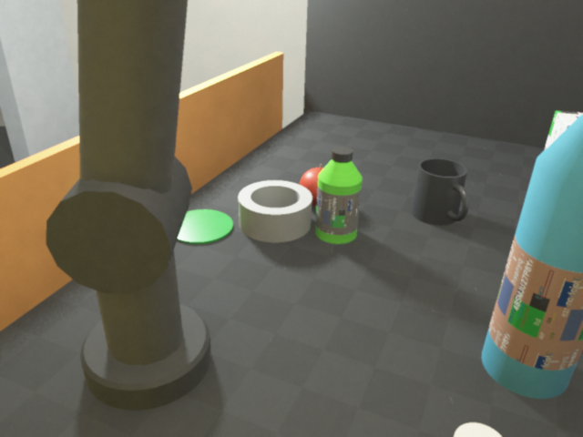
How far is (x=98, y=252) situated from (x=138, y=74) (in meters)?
0.15

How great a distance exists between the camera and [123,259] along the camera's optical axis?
414 mm

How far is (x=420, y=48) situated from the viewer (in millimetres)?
1131

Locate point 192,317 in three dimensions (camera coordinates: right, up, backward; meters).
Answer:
(-0.108, -0.108, -0.557)

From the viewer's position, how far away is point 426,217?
813 millimetres

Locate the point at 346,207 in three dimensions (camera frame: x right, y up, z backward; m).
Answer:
(0.079, 0.016, -0.729)

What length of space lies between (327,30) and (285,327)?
832mm

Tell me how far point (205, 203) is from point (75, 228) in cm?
46.2

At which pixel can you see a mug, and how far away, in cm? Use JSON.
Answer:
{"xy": [440, 192], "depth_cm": 78.5}

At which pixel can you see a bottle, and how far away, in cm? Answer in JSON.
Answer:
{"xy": [338, 198], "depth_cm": 72.2}

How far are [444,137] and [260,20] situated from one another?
1.90 meters

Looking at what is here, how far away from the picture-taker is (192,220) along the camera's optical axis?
80.0 centimetres

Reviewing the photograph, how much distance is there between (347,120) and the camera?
124.8cm

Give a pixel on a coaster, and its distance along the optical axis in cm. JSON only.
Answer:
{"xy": [205, 227], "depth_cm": 78.4}

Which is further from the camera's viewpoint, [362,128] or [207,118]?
[362,128]

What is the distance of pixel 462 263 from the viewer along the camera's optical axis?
721 millimetres

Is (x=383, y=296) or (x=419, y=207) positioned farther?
(x=419, y=207)

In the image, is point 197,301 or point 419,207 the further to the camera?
point 419,207

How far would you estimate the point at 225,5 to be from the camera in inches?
107.63

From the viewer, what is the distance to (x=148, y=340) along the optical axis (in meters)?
0.48
